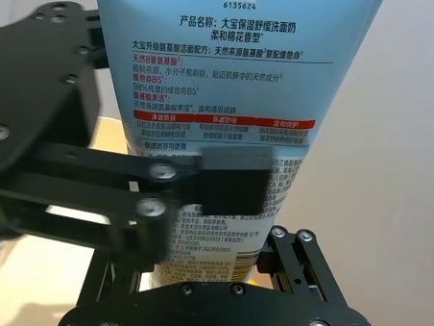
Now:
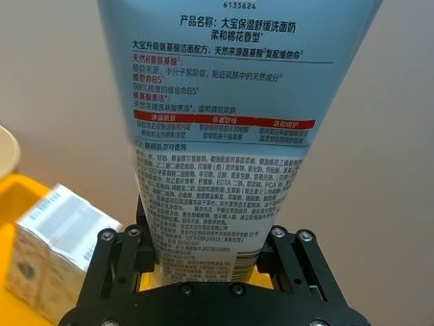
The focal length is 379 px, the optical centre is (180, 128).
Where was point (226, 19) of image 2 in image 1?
moved
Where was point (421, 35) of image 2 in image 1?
out of view
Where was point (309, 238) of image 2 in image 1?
on the gripper
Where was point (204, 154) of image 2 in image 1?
moved
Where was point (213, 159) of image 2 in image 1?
moved
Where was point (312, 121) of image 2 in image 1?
on the gripper
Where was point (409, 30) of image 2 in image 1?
out of view
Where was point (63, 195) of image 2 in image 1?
hidden
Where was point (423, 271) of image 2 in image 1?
out of view
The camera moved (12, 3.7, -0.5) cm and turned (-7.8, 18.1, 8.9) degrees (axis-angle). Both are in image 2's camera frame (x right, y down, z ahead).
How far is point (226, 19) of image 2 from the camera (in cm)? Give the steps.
Match in image 1: it moved, so can't triangulate
Depth by eye ≈ 9.1 cm
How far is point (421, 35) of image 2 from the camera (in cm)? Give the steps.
Match in image 1: out of view, so can't triangulate
Depth by eye ≈ 23.4 cm
